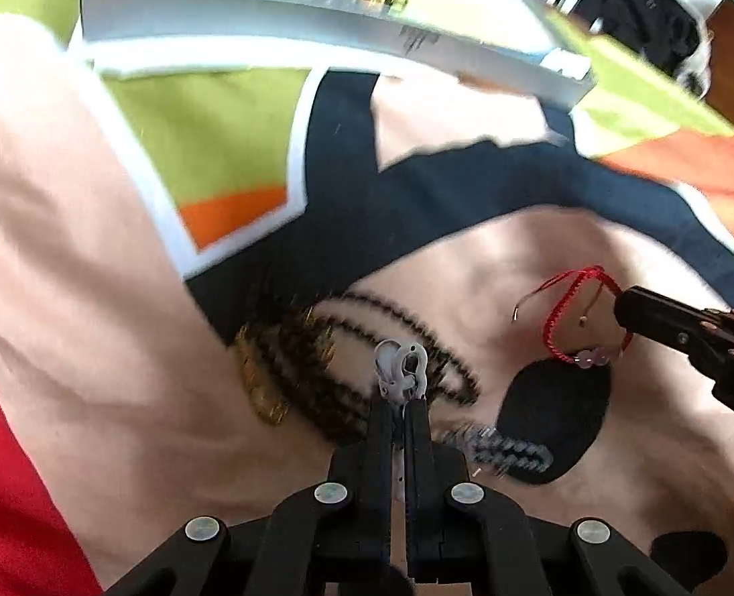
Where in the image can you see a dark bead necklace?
[384,324]

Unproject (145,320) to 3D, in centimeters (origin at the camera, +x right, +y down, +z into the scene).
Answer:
(-8.7, 0.8, 14.4)

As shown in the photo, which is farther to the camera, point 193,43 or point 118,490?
point 193,43

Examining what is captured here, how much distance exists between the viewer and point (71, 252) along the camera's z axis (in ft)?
0.44

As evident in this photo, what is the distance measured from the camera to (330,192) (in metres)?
0.19

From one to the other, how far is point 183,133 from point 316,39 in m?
0.09

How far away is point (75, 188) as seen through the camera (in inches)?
5.51

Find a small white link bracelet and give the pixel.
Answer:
(402, 369)

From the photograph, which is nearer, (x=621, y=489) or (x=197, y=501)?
(x=197, y=501)

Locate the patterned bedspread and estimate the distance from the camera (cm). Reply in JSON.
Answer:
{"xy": [55, 270], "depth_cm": 12.9}

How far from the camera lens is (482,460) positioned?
17.0 cm

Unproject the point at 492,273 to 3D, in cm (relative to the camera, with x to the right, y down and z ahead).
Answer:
(6.5, -1.3, 20.6)

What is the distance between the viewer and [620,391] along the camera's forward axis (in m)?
0.20

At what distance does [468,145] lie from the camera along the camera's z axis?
0.729 feet

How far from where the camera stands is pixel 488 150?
0.754 ft

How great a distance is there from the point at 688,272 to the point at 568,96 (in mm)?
165

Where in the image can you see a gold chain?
(257, 384)

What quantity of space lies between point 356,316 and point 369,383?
3.0 centimetres

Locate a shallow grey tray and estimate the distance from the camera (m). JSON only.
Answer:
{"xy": [290, 30], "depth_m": 0.174}

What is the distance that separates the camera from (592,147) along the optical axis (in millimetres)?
280

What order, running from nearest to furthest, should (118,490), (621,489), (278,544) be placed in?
1. (278,544)
2. (118,490)
3. (621,489)

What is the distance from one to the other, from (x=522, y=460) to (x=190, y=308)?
162 mm
